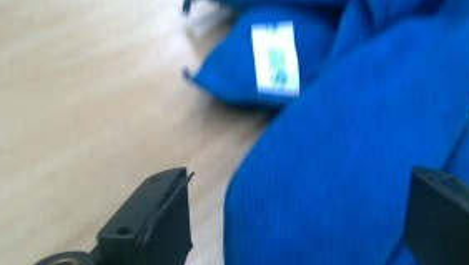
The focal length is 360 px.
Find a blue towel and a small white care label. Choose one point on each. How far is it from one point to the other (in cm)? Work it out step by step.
Blue towel: pixel (398, 34), depth ~ 17.8 cm
Small white care label: pixel (273, 35), depth ~ 18.3 cm
Difference across the image ~ 6.2 cm
Depth difference = 18.3 - 17.8 = 0.5 cm
Total distance = sqrt(difference across the image**2 + depth difference**2) = sqrt(6.2**2 + 0.5**2) = 6.2 cm
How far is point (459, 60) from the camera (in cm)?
17.1
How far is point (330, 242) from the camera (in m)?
0.133
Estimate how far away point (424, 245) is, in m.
0.091
